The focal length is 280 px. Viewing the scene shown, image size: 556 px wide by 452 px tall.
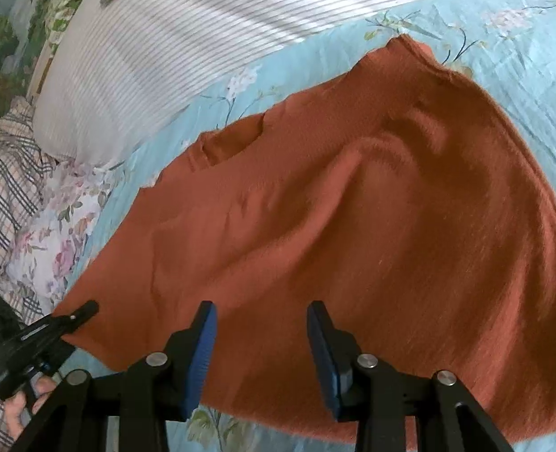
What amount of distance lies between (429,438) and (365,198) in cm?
13.8

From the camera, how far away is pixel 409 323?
11.0 centimetres

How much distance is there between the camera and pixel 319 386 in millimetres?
124

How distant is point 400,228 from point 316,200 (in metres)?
0.067

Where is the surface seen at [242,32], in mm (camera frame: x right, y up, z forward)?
(-52, 314, 362)

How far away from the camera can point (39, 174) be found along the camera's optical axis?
609 mm

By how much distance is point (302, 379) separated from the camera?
13.3 cm

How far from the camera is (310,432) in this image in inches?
4.27

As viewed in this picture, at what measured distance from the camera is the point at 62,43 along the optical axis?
0.348 m

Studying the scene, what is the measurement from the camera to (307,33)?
0.353 m

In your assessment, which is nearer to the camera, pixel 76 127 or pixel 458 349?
pixel 458 349

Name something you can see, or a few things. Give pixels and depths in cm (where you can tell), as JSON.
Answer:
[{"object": "striped white pillow", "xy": [197, 24], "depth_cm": 34.7}, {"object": "floral blue bedsheet", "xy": [487, 10]}, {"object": "rust-orange knit garment", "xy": [375, 220], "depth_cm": 15.3}]

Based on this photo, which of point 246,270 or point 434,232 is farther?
point 246,270

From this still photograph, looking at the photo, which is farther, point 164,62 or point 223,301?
point 164,62

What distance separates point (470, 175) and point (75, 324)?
0.383 meters

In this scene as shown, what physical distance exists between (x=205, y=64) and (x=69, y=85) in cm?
34.3

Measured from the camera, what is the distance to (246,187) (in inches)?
10.36

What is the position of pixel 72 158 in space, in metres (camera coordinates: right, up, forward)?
(-0.611, 0.213, 0.639)
